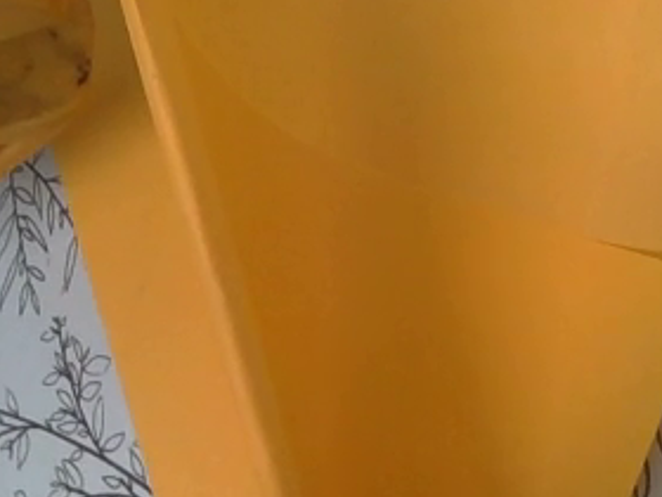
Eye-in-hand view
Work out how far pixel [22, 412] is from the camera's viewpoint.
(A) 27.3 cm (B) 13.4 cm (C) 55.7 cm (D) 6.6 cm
(B)

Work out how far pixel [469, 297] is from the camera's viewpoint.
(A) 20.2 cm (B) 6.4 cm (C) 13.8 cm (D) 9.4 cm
(D)

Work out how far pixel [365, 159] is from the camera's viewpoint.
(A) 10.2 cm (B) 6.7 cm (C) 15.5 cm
(A)

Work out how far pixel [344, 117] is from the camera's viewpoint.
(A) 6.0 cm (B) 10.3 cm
(B)

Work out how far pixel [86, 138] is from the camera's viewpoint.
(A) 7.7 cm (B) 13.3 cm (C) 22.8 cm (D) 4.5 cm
(B)

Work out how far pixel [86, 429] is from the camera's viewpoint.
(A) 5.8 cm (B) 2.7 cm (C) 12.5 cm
(C)

